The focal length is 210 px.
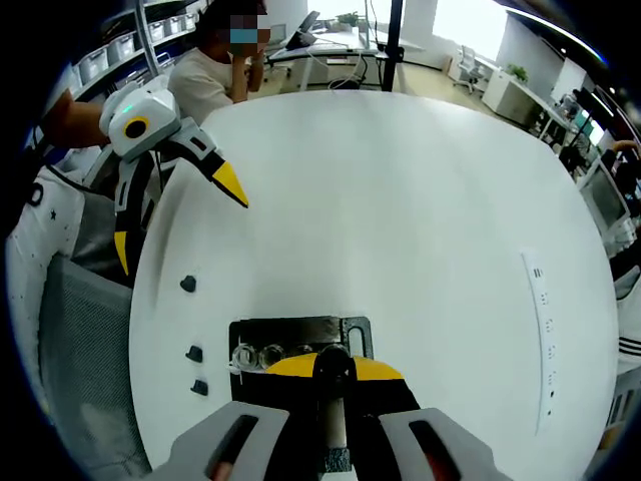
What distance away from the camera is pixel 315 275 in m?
0.215

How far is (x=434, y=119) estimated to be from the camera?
35.8cm

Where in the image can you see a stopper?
(334, 363)

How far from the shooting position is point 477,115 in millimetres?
403

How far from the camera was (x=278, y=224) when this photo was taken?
0.241 meters

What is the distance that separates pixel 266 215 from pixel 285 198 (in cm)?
3.3

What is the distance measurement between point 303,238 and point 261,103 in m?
0.395

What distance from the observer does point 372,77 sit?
1.910 m

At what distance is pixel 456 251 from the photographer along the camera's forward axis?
22.5 cm

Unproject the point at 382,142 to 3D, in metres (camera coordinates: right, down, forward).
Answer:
(0.084, -0.184, 0.308)

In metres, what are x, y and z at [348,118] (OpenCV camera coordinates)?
(0.033, -0.257, 0.341)

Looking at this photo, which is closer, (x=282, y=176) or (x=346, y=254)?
(x=346, y=254)

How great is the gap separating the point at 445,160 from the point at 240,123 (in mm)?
399

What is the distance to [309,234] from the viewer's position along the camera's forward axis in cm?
23.5

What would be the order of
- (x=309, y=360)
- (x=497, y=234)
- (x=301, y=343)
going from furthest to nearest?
(x=497, y=234)
(x=301, y=343)
(x=309, y=360)

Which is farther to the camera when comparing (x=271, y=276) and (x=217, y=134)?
(x=217, y=134)

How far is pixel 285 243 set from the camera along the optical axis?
231 mm

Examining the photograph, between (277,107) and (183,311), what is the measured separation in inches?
16.81
